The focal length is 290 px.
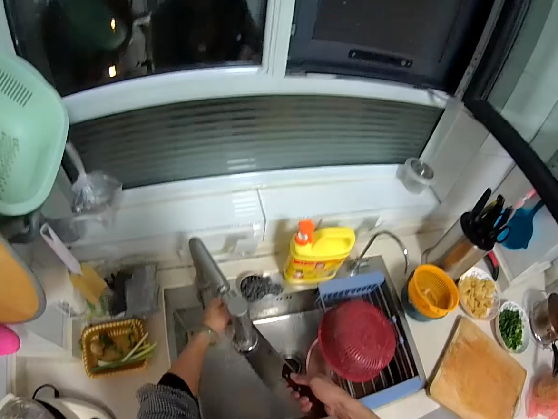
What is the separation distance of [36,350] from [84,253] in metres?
0.319

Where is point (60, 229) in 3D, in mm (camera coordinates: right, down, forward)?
(-495, 29, 529)

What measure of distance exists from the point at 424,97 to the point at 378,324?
636 millimetres

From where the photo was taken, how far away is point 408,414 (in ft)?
1.911

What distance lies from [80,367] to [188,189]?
558mm

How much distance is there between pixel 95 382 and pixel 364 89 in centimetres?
98.0

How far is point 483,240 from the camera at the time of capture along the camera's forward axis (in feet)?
2.266

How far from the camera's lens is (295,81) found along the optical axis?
594mm

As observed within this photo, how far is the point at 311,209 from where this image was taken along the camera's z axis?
31.68 inches

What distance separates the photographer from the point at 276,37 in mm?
504

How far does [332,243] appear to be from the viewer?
2.217 ft

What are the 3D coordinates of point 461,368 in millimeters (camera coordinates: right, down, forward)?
(547, 445, 646)

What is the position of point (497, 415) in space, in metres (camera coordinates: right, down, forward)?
(0.698, 0.603, 0.544)

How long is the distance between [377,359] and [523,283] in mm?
742

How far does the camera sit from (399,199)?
0.878 metres

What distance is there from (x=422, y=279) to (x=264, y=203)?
0.503m

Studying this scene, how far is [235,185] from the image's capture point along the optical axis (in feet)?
2.507

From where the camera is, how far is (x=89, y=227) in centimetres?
68.9
